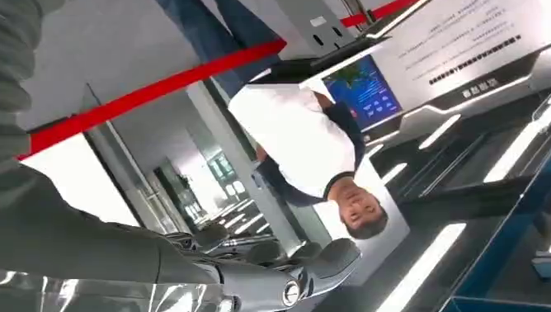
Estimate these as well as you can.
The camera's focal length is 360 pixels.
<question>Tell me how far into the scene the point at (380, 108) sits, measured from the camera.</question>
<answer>5.8 metres</answer>
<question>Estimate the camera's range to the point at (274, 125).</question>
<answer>1.5 metres</answer>
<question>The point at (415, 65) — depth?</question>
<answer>5.9 metres</answer>
